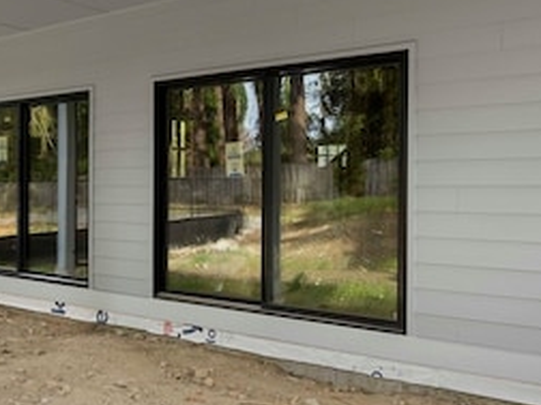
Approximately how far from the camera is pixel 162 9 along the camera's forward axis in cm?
495

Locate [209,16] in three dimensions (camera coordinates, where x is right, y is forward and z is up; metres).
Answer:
(-0.49, 4.71, 1.46)

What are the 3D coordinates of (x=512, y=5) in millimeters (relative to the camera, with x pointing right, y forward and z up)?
(1339, 3625, 1123)

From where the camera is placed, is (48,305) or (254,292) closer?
(254,292)

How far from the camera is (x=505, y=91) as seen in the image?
3.66 meters

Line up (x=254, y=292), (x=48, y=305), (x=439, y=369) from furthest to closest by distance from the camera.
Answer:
(x=48, y=305) → (x=254, y=292) → (x=439, y=369)

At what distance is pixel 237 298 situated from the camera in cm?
472

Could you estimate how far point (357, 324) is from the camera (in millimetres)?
4134

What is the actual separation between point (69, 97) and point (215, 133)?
1763 millimetres

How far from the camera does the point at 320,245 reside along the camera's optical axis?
4390 millimetres

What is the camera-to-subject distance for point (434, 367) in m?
3.87

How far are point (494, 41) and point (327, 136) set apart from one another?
119 cm

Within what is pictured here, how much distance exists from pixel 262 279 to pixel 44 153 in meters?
2.83

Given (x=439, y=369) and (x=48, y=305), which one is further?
(x=48, y=305)

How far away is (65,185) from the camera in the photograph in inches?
227

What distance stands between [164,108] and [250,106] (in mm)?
838

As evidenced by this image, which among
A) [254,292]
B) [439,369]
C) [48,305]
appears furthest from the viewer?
[48,305]

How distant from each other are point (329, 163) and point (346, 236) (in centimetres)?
52

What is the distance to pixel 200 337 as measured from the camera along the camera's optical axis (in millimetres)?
4749

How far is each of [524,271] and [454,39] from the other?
4.61 feet

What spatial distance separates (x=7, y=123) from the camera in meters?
6.23

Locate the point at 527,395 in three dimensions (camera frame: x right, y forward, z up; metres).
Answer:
(1.39, 3.64, -1.06)
